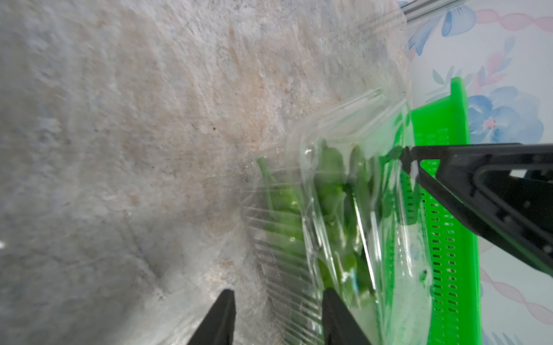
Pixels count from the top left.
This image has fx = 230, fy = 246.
What's the range from the camera to point (161, 93)? Reply in plain English. Seen from the camera, point (161, 93) lies at a depth of 10.5 centimeters.
Find the depth of point (250, 288). Reply in plain English. The distance from the camera to point (250, 288) comes out to 14.1 centimeters.
Distance of point (36, 19) from the lens? Reply in plain English. Point (36, 19) sits 7.5 centimeters from the camera.
